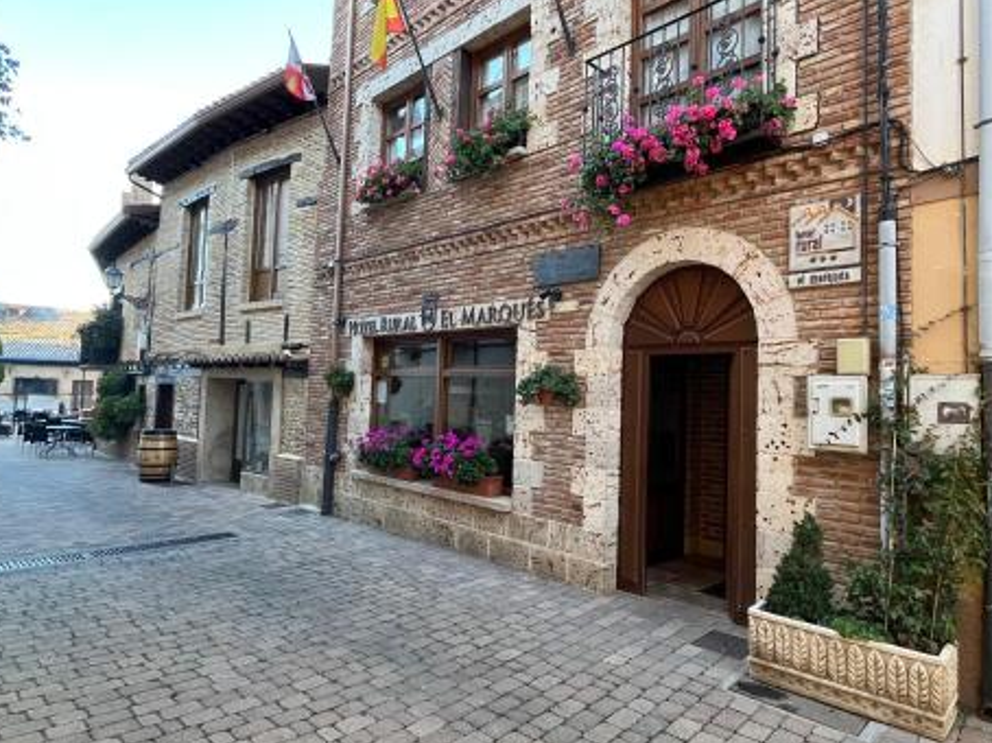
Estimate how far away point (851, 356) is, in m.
4.105
